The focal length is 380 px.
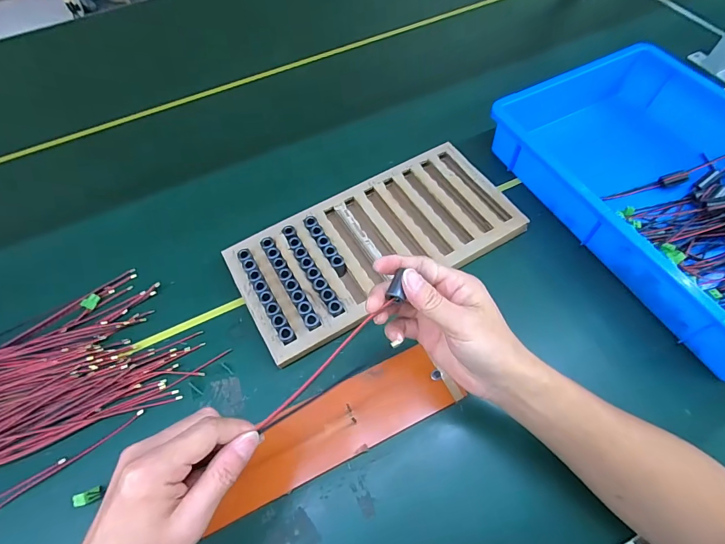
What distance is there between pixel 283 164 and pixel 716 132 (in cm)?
61.3

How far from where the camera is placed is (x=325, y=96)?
0.774 meters

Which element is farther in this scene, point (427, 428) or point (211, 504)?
point (427, 428)

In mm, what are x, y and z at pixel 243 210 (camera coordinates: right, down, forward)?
(-176, -91, 567)

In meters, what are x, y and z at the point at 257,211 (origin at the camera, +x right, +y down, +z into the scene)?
(-0.155, -0.089, 0.568)

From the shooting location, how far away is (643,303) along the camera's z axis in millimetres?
444

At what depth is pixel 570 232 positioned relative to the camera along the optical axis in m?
0.500

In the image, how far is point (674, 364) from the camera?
0.413 m

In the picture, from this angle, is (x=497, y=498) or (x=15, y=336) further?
(x=15, y=336)

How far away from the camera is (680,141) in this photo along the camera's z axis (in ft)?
1.834

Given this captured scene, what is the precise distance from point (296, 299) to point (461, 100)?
0.533 m

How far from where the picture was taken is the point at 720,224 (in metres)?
0.460

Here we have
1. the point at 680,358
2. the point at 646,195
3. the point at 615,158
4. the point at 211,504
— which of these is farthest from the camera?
the point at 615,158

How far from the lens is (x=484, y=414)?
0.403 metres

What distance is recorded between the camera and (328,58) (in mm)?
802

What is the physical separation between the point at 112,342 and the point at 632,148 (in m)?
0.793

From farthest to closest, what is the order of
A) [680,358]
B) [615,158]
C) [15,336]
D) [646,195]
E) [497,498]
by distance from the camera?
[615,158]
[646,195]
[15,336]
[680,358]
[497,498]

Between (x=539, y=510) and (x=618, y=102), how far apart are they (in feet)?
1.933

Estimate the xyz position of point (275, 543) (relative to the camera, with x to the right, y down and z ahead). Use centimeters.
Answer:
(-8.1, 25.2, 35.6)

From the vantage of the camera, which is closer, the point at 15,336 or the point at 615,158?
the point at 15,336

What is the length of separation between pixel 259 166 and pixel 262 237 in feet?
0.611

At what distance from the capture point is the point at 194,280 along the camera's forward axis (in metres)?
0.499

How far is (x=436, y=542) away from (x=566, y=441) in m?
0.155
